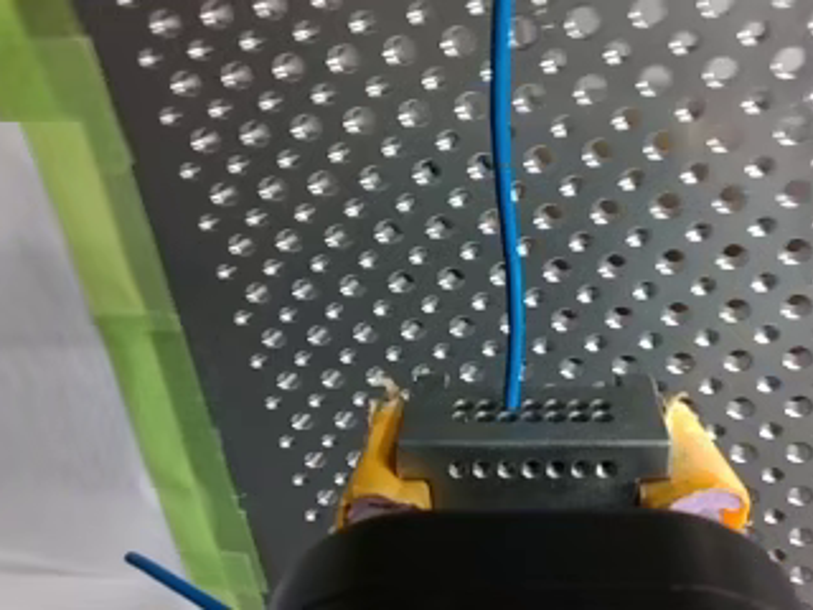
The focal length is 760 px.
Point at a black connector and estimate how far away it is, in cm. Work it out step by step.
Location: (532, 440)
Endpoints: (397, 446), (666, 441)
Size in the image = √((666 − 397)² + (446 − 441)²) = 269 px
Actual size ≈ 4.0 cm
Depth = focal length × actual size ÷ size in the image = 760 × 4.0 ÷ 269 = 11.3 cm
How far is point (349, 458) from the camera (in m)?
0.334
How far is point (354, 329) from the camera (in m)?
0.302
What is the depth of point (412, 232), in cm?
27.9
